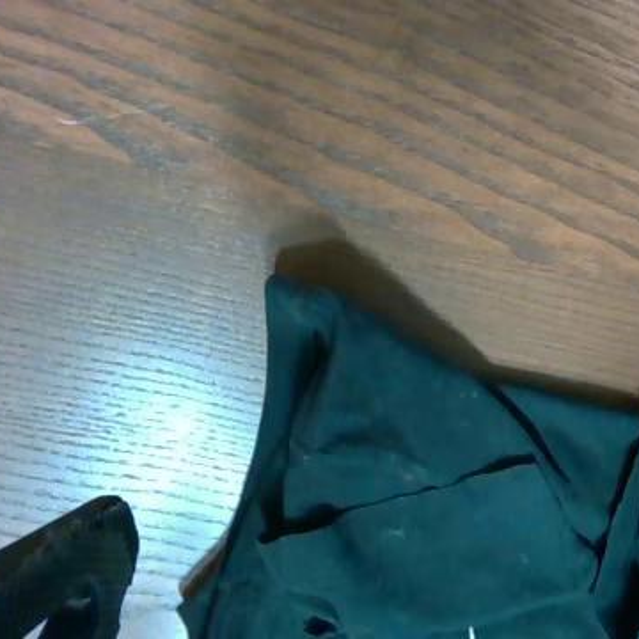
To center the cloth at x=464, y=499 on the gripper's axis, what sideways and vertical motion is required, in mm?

26 mm right, then 108 mm down

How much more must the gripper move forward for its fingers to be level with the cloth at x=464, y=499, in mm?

120 mm

